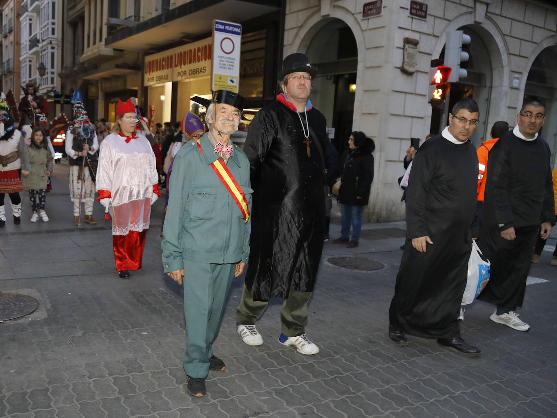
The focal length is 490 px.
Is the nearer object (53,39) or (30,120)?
(30,120)

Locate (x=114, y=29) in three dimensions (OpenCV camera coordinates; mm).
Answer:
(-8061, -8805, 24285)

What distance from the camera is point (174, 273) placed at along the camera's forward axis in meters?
3.16

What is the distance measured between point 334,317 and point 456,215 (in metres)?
1.66

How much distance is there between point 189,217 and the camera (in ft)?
10.4

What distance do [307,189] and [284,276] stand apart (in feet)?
2.37

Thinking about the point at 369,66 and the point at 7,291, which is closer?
the point at 7,291

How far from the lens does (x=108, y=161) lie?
5845mm

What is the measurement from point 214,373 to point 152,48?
19910 mm

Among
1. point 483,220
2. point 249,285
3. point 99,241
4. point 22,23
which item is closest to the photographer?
point 249,285

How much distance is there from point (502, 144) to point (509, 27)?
410 inches

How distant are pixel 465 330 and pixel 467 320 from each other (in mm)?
367

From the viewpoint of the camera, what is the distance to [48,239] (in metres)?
7.73

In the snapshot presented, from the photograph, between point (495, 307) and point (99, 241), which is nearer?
point (495, 307)

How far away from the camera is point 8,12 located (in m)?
57.3

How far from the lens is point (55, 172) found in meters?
19.4

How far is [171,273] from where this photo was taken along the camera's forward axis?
3176 millimetres

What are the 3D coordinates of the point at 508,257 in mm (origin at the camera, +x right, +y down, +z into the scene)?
(2319, 484, 4976)

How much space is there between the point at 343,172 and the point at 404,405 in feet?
19.1

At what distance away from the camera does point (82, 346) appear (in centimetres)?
398

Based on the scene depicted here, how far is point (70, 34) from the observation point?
1309 inches

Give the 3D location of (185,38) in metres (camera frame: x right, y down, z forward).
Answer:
(-3.46, -6.32, 18.31)

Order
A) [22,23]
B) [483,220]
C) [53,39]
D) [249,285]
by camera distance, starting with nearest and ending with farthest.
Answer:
[249,285], [483,220], [53,39], [22,23]
